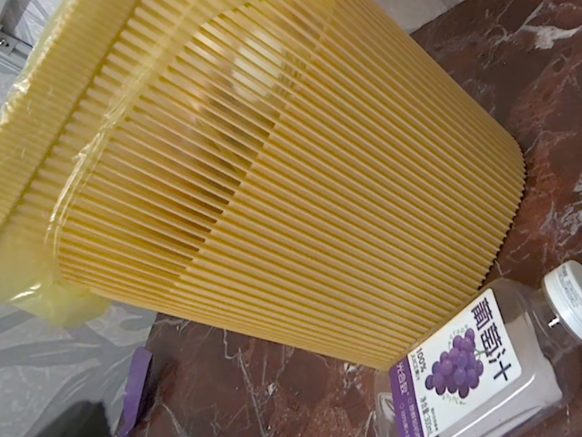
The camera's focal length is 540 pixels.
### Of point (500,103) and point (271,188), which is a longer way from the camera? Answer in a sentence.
Looking at point (500,103) and point (271,188), the one further back is point (500,103).

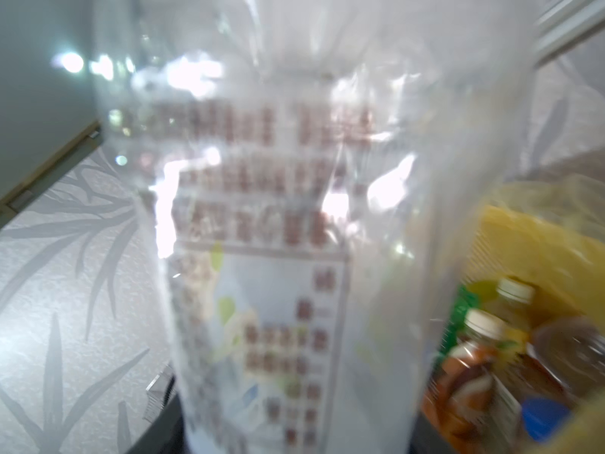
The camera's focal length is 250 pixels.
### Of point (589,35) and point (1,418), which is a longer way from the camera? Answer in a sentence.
Looking at point (589,35) and point (1,418), the one further back is point (1,418).

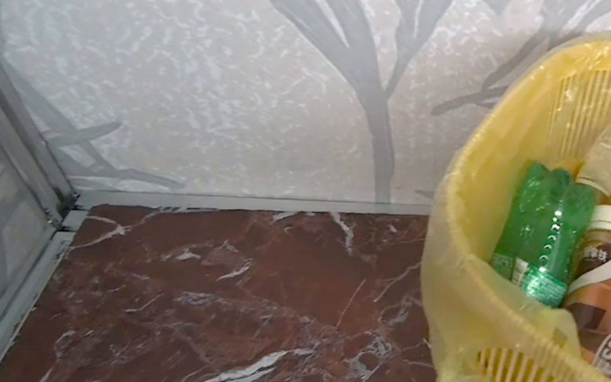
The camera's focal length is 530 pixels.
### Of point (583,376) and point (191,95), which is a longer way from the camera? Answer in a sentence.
Looking at point (583,376) and point (191,95), the one further back is point (191,95).

